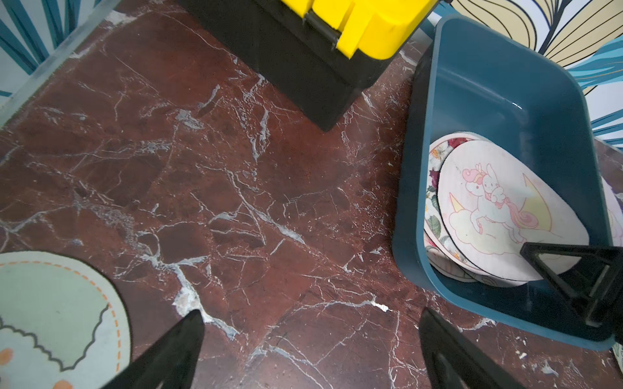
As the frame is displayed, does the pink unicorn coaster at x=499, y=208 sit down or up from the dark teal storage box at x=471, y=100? down
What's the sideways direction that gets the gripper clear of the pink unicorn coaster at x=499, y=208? left
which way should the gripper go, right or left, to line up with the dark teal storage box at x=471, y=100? right
